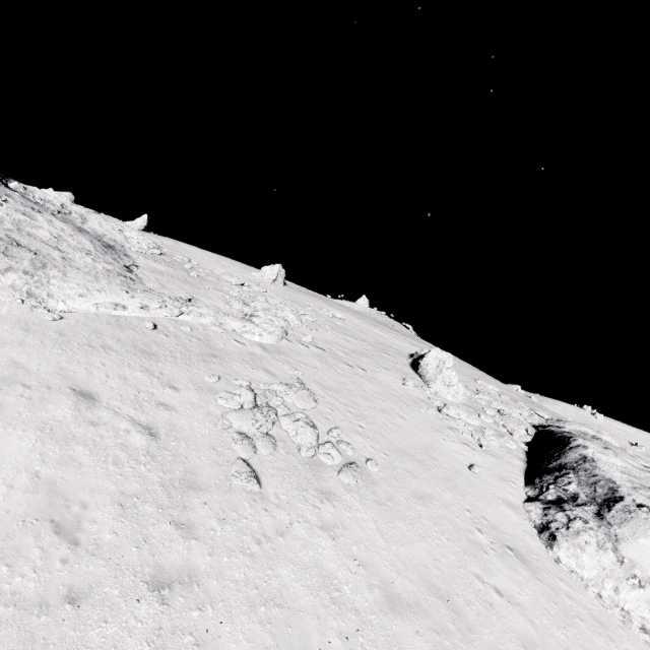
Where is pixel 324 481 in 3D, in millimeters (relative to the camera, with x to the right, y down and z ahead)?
(-16, 5062, 10484)

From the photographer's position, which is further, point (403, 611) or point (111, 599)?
point (403, 611)

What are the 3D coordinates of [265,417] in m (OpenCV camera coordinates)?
(-2.15, 3.36, 11.76)

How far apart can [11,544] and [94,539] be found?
1292mm

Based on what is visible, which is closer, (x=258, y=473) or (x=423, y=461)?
(x=258, y=473)

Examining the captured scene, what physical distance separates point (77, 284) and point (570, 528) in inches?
882

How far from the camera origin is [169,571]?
21.6 ft

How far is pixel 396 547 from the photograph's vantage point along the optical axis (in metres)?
9.30

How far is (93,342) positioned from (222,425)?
613 cm

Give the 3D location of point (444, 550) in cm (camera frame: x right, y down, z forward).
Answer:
(364, 689, 991)

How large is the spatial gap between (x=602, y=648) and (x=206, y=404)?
45.2 ft

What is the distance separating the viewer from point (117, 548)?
6.57 m

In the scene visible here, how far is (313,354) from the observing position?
19750mm

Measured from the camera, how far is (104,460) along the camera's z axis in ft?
26.6

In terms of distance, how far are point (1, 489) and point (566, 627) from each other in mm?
14760

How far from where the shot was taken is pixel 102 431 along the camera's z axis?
8836 mm

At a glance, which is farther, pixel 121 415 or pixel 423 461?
pixel 423 461

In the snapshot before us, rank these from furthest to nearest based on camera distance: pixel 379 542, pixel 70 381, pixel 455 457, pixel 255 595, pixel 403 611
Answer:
pixel 455 457
pixel 70 381
pixel 379 542
pixel 403 611
pixel 255 595

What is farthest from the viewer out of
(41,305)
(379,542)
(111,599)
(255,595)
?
(41,305)

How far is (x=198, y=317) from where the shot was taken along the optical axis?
59.2 feet

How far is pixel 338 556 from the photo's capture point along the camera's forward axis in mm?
8367

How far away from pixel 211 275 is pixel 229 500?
2363cm

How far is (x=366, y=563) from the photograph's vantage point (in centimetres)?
850
